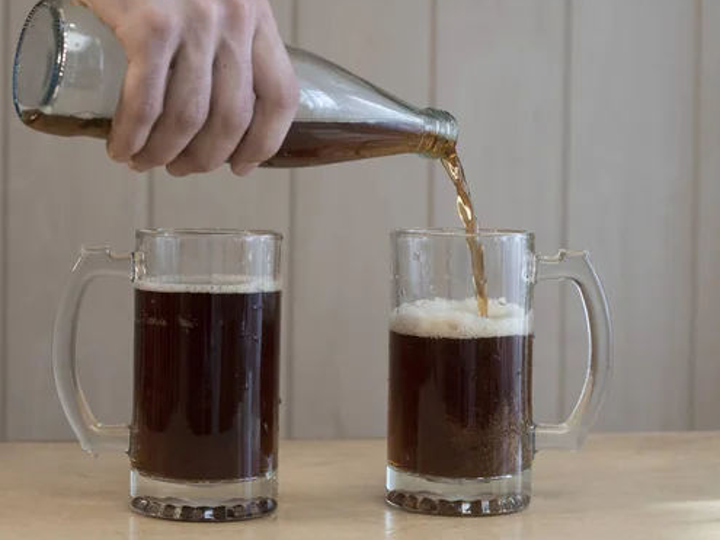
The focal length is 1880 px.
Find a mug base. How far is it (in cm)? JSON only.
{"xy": [204, 498], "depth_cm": 98.2}
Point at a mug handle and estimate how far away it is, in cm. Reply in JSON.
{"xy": [67, 348], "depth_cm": 102.4}
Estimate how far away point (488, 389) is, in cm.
100.0
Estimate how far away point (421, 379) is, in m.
1.01
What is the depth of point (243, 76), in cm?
92.8
